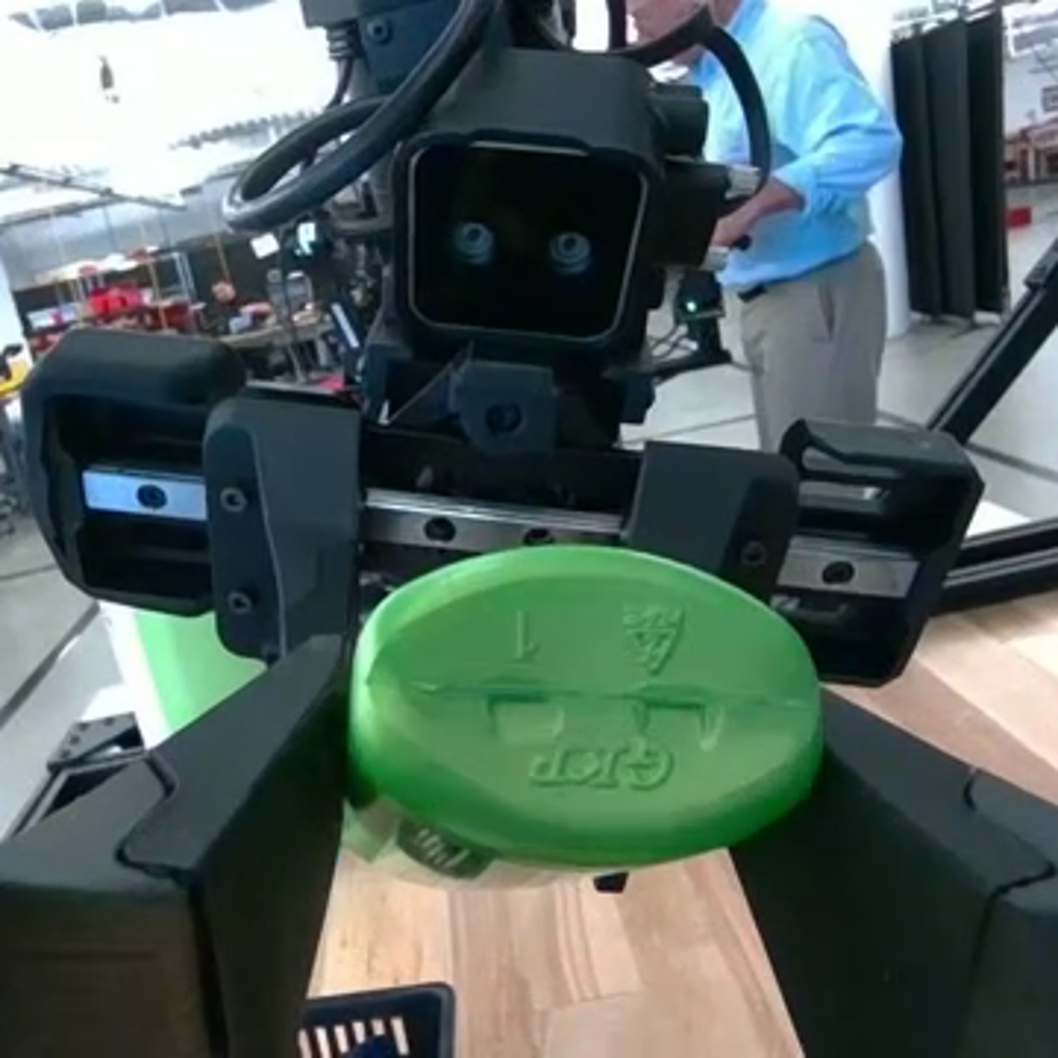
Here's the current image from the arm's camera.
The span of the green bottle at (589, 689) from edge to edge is 1.1 inches.
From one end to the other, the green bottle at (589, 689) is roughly 1.6 inches.
